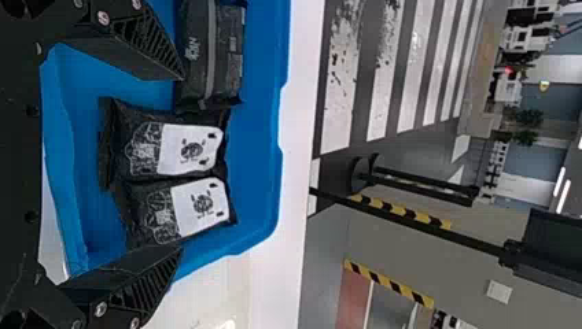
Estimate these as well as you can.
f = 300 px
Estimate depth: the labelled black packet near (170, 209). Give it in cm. 31.5
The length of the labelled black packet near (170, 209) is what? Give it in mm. 118
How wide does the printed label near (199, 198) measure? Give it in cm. 6.3
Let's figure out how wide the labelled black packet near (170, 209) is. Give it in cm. 6.4
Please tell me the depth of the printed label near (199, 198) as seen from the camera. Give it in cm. 33.7
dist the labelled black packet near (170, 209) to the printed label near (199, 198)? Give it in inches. 1.3
